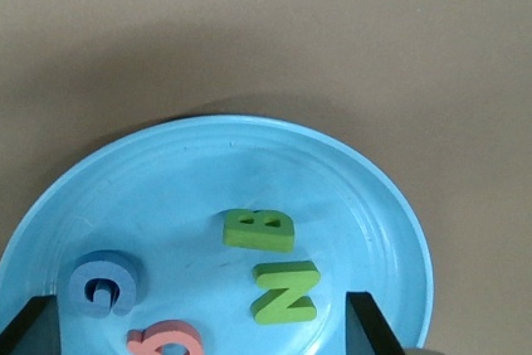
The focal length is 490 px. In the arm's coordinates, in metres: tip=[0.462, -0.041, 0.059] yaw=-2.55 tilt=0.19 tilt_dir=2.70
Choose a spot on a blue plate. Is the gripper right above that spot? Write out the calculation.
Blue plate: at (149, 198)
Going straight down, the gripper lands at: (195, 218)
Gap right in the picture ≈ -0.020 m
Gap up in the picture ≈ 0.013 m
Picture right, in the arm's axes = (cos(yaw), sin(yaw)) = (cos(-2.55), sin(-2.55)) = (-0.830, -0.558)
Picture up, in the arm's axes = (-sin(yaw), cos(yaw)) = (0.558, -0.830)
Move = gap right × picture right + gap up × picture up = -0.020 × (-0.830, -0.558) + 0.013 × (0.558, -0.830) = (0.024, 0.000) m
Target = tip + move = (0.462, -0.041) + (0.024, 0.000) = (0.486, -0.041) m
Length of the move = √(0.024² + 0.000²) = 0.024 m
Lined up (within 0.02 m)? 0.024 ≥ 0.02, so no
